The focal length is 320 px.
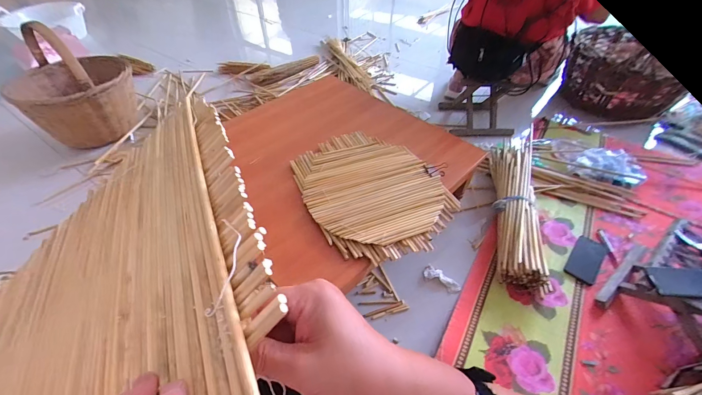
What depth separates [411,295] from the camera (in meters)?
0.866

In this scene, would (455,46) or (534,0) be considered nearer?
(534,0)

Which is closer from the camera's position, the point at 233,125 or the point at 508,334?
the point at 508,334

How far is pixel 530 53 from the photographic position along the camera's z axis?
1003 millimetres

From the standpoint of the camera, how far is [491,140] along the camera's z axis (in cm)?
126.4

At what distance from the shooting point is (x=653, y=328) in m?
0.771

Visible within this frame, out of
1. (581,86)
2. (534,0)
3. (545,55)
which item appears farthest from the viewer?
(581,86)

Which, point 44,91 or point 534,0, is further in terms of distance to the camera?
point 44,91

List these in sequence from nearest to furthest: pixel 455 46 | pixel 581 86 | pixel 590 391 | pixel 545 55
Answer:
pixel 590 391 → pixel 545 55 → pixel 455 46 → pixel 581 86

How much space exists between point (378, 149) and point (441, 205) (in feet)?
0.782

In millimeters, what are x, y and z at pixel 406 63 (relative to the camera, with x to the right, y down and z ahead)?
(318, -764, 1795)

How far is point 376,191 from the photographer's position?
0.802 metres

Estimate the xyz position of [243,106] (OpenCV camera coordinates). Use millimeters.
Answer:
(-502, -425, 1474)

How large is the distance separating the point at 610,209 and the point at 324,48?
162.7cm

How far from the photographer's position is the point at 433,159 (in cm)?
95.6

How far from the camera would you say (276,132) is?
1013mm

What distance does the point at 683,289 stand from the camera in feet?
2.323

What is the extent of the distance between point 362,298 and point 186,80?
4.940 ft

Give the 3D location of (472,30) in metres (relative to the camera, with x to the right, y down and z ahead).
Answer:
(0.403, -0.556, 1.049)

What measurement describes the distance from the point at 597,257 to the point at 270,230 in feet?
2.998

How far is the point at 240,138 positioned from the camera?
3.290 feet

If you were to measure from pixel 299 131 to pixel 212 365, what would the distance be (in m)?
0.891

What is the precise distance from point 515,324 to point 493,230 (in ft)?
0.873
